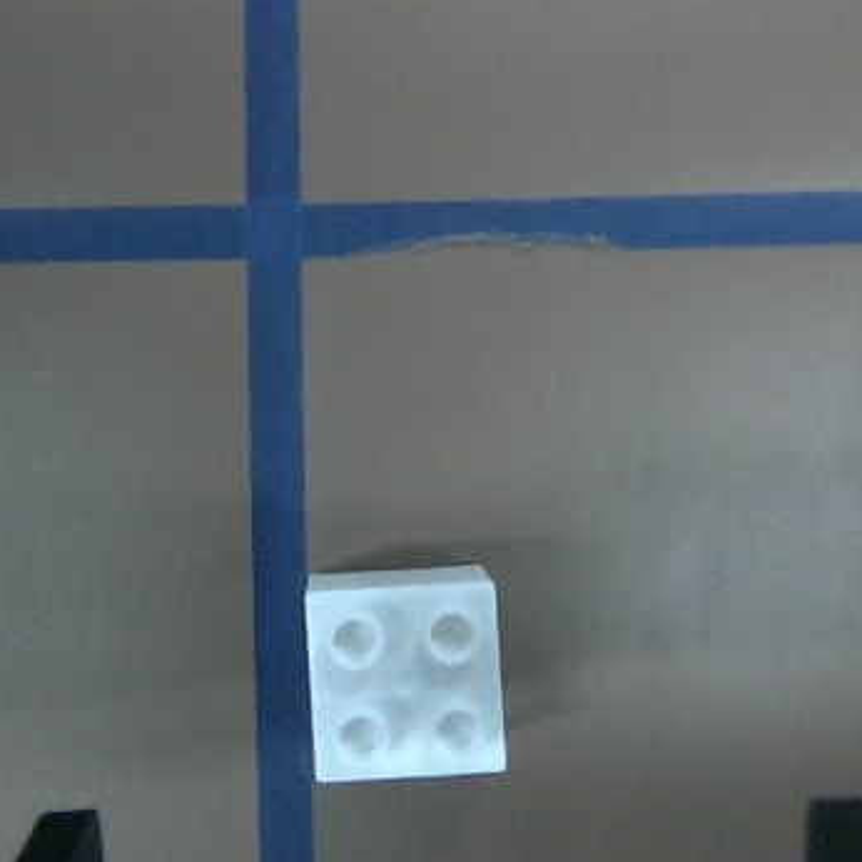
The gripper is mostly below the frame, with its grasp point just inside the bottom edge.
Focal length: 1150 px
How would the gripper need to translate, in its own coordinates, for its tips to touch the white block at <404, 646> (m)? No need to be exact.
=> Go 0.00 meters left, 0.01 meters up and 0.04 meters forward.
